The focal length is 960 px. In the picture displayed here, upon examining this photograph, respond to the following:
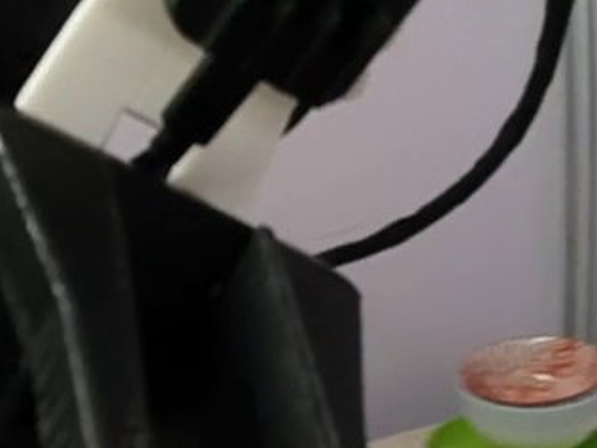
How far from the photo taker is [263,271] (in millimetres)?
155

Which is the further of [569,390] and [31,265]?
[569,390]

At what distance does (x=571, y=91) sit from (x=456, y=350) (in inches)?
10.58

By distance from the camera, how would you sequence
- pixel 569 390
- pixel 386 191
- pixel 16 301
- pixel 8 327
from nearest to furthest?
1. pixel 16 301
2. pixel 8 327
3. pixel 569 390
4. pixel 386 191

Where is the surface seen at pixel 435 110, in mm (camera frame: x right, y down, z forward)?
(121, -100, 852)

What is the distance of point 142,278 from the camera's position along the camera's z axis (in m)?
0.16

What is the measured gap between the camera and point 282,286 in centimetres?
15.1

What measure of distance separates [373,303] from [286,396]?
72.8 cm

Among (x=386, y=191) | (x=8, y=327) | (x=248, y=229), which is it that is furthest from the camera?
(x=386, y=191)

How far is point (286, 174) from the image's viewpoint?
0.80m

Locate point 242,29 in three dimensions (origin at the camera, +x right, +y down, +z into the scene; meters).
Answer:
(-0.009, -0.031, 0.153)

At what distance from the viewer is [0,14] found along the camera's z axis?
21.7 cm

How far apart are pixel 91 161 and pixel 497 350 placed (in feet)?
2.31

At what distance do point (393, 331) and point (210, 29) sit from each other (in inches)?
29.13

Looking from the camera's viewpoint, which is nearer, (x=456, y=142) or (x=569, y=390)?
(x=569, y=390)

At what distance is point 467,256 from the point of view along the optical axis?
897mm

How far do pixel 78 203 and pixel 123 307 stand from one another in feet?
0.07

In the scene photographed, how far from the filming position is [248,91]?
0.17 meters

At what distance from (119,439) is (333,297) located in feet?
0.23

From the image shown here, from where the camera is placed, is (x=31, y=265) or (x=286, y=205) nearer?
(x=31, y=265)

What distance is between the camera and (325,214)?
0.82m

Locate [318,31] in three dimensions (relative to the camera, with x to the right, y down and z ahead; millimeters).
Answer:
(3, -31, 156)

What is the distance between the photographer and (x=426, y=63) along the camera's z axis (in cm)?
83.9
